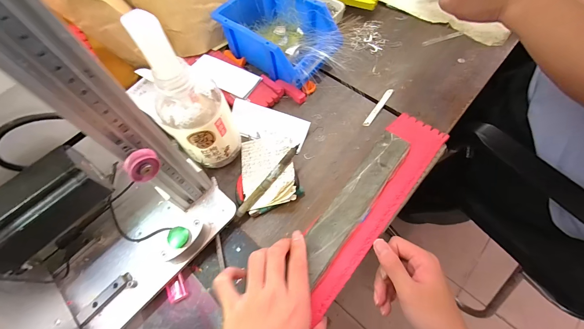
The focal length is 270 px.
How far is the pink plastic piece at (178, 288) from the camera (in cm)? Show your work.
Edges: (178, 273), (185, 298)
Actual size parallel to the image plane ≈ 2.9 cm
Apparent size = √((185 - 178)² + (298 - 273)²) = 26 px
Distance from the camera = focal length · actual size / apparent size = 270 · 2.9 / 26 = 30.1 cm
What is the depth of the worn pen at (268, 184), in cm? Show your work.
Edges: (298, 146), (235, 217)
Actual size parallel to the image plane ≈ 12.1 cm
Apparent size = √((298 - 235)² + (217 - 146)²) = 95 px
Distance from the camera = focal length · actual size / apparent size = 270 · 12.1 / 95 = 34.4 cm
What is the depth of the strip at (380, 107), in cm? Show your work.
Edges: (391, 89), (364, 126)
Actual size parallel to the image plane ≈ 7.1 cm
Apparent size = √((391 - 364)² + (126 - 89)²) = 46 px
Distance from the camera = focal length · actual size / apparent size = 270 · 7.1 / 46 = 41.7 cm
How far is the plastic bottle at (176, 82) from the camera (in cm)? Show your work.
Edges: (120, 21), (238, 154)
Actual size parallel to the image plane ≈ 19.7 cm
Apparent size = √((238 - 120)² + (154 - 21)²) = 178 px
Distance from the camera = focal length · actual size / apparent size = 270 · 19.7 / 178 = 29.9 cm
